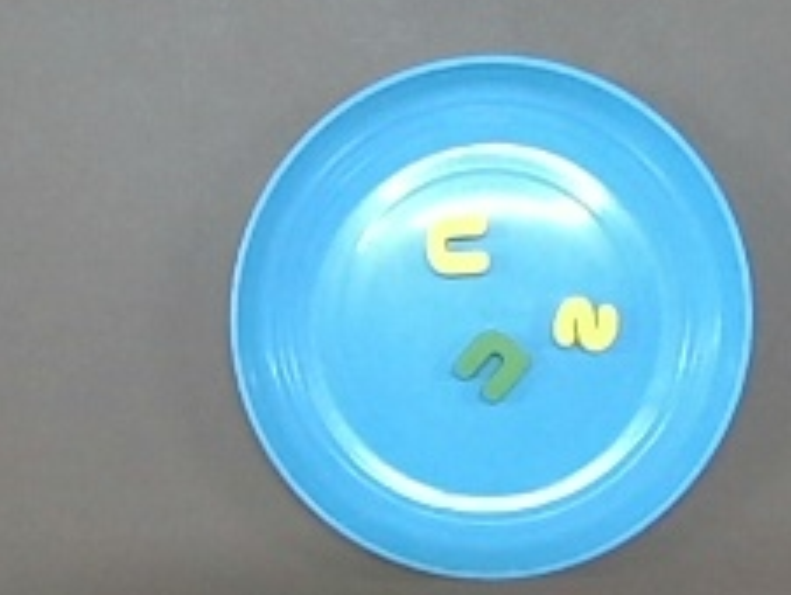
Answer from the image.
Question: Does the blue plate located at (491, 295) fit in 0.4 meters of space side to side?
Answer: Yes.

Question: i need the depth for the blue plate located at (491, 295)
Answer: Approximately 53.1 centimeters.

